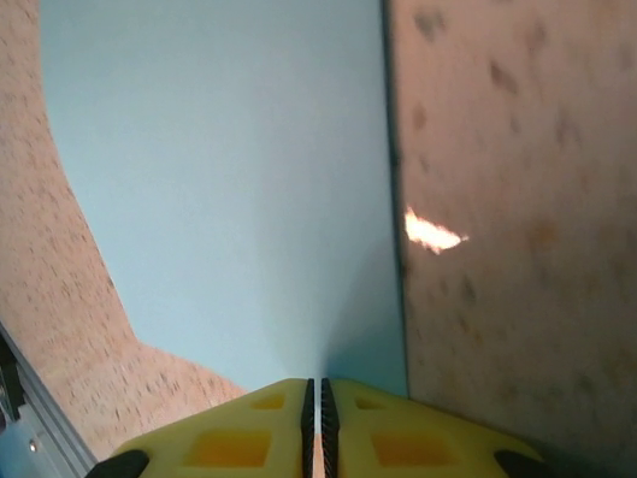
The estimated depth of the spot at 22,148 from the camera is 0.189 m.
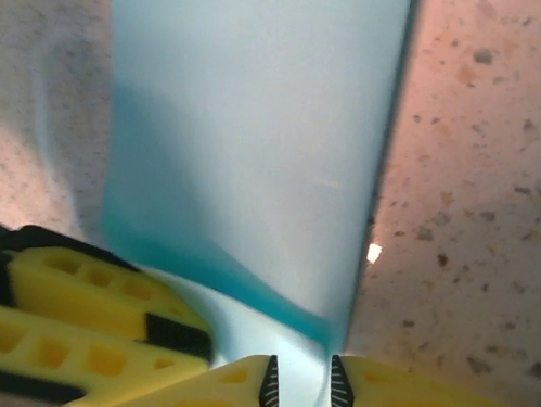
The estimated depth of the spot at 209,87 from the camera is 0.109 m.
